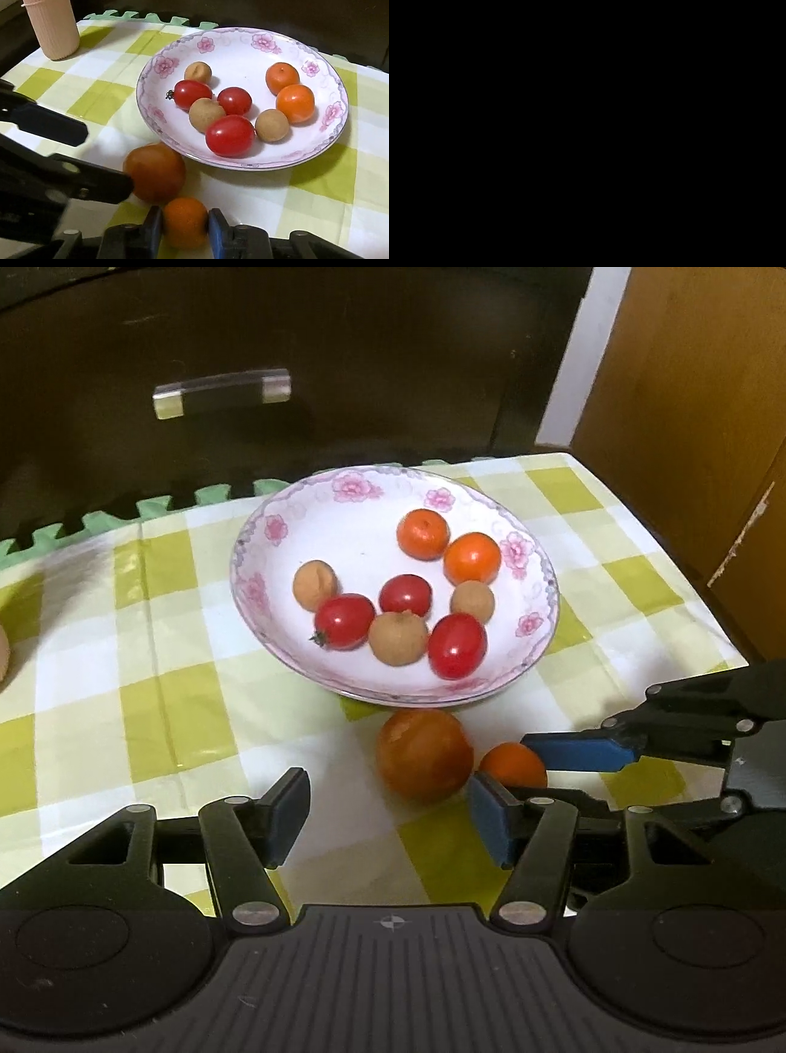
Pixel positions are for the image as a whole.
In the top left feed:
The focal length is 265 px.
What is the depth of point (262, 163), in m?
0.175
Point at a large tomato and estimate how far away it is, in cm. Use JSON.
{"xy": [154, 172], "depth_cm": 16.6}
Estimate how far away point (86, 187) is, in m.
0.117
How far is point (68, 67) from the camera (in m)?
0.313
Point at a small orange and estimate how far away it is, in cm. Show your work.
Location: (185, 227)
Endpoints: (185, 196), (185, 249)
Apparent size = 249 − 196 = 53 px
Physical size ≈ 2.9 cm
Distance from the camera = focal length × physical size ÷ apparent size = 265 × 2.9 ÷ 53 = 14.5 cm
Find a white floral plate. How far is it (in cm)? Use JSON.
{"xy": [332, 133], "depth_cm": 17.3}
